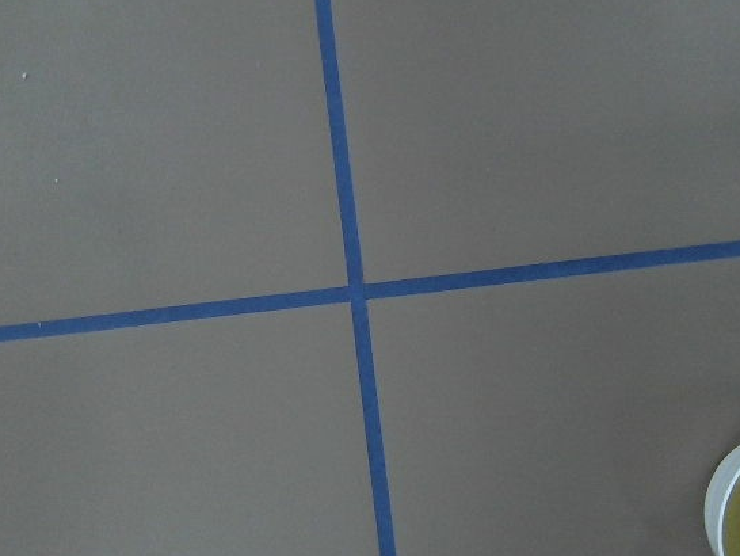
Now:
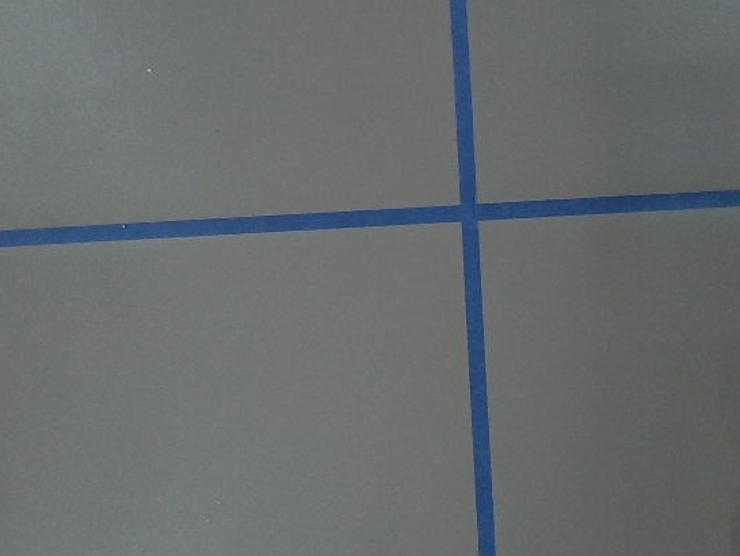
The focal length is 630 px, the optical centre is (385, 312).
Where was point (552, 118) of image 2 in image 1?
[430, 198]
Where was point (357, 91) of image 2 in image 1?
[246, 185]
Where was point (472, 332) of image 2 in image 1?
[366, 407]
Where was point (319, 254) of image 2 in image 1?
[219, 340]
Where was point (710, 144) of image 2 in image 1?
[583, 213]
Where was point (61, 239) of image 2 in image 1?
out of view
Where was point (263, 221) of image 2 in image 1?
[166, 312]
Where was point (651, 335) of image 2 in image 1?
[538, 400]
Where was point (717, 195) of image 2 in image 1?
[593, 262]
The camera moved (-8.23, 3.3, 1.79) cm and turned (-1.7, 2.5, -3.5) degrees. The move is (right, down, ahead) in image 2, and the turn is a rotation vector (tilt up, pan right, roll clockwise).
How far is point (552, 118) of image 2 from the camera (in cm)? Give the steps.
In image 1: (430, 198)
Lens distortion: small
With the camera's turn undone = (430, 198) rotated by (1.7, -2.5, 3.5) degrees = (410, 181)
Parallax in x = 410 - 552 = -142 px
Pixels from centre = 410 - 385 = 25 px
Depth = (focal length * move right - pixels from centre * move ahead) / parallax = (630 * (-8.23) - 25 * 1.79) / (-142) = (-5184.9 - 44.75) / (-142) = -5229.65 / (-142) = 36.8 cm
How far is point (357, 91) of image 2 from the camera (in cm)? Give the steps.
In image 1: (246, 185)
Lens distortion: small
With the camera's turn undone = (246, 185) rotated by (1.7, -2.5, 3.5) degrees = (225, 155)
Parallax in x = 225 - 357 = -132 px
Pixels from centre = 225 - 385 = -160 px
Depth = (focal length * move right - pixels from centre * move ahead) / parallax = (630 * (-8.23) - (-160) * 1.79) / (-132) = (-5184.9 - (-286.4)) / (-132) = -4898.5 / (-132) = 37.1 cm
